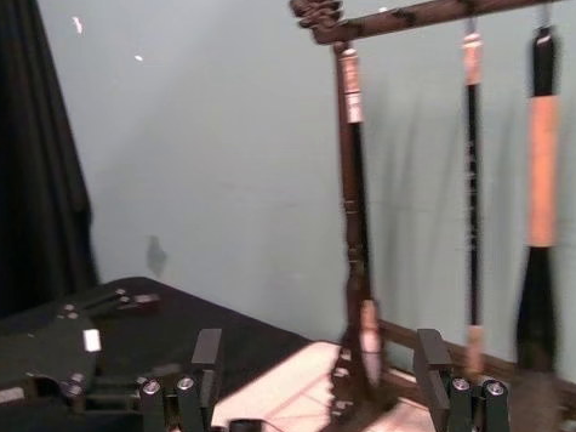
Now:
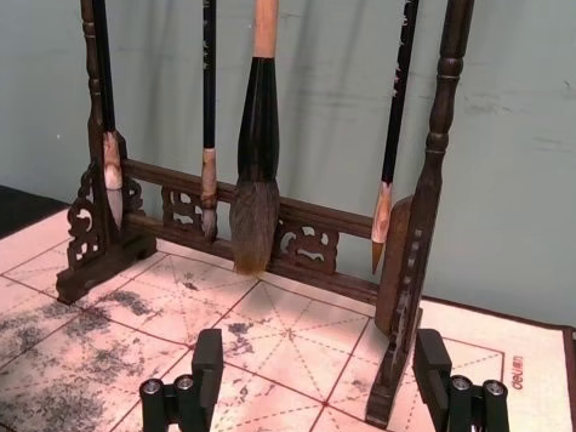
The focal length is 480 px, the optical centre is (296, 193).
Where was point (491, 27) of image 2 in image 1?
out of view
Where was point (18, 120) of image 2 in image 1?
[264, 260]
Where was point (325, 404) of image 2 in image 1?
out of view
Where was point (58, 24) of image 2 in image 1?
[302, 181]
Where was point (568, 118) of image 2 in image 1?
out of view
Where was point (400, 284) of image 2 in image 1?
out of view
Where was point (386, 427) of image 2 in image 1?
out of view
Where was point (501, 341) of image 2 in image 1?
out of view
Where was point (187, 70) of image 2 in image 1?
[425, 221]
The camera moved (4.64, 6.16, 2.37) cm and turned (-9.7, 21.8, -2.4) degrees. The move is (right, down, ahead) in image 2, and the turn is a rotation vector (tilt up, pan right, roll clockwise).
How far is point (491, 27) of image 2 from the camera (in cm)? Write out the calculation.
In image 1: out of view, so can't triangulate
Estimated depth ≈ 33.1 cm
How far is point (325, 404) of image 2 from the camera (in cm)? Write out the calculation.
In image 1: out of view, so can't triangulate
Estimated depth ≈ 29.2 cm
